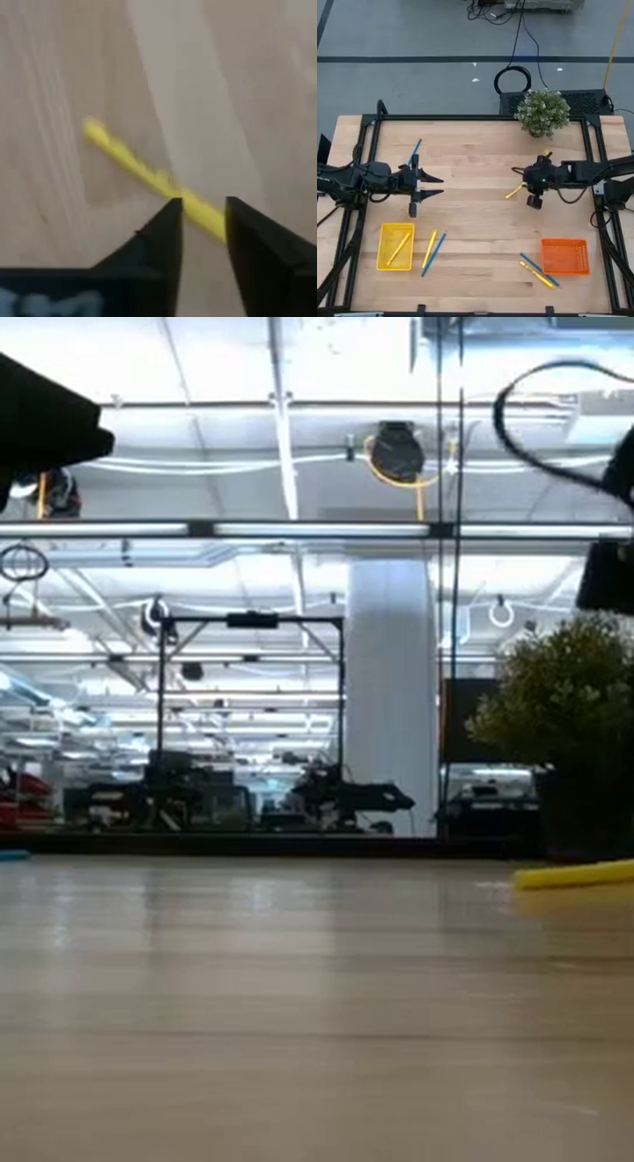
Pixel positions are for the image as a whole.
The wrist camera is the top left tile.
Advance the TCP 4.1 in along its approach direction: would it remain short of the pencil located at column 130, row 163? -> nope
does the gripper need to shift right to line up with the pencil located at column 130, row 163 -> nope
